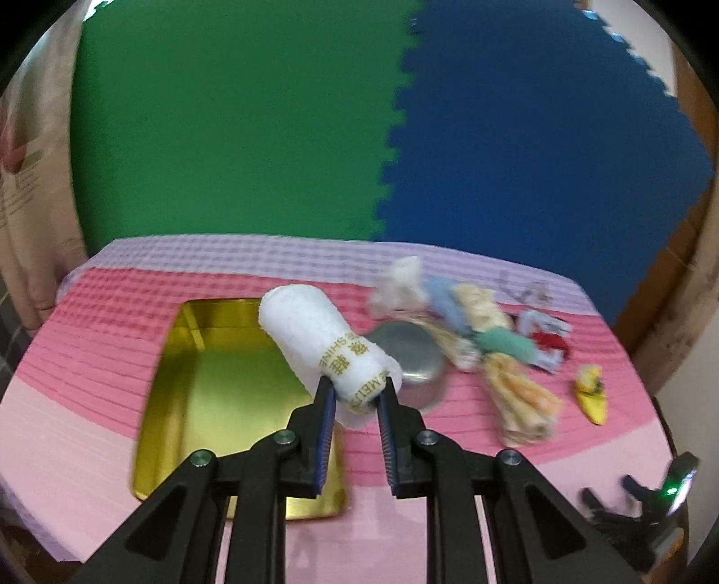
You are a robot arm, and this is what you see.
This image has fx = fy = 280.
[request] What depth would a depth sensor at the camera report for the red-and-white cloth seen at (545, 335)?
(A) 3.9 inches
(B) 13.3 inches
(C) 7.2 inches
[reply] (B) 13.3 inches
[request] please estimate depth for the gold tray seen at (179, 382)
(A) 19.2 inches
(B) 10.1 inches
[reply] (B) 10.1 inches
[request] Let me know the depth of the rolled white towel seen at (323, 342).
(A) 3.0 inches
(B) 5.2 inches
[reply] (B) 5.2 inches
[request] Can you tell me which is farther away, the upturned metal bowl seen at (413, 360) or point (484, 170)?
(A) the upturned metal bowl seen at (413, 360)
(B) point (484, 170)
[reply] (B) point (484, 170)
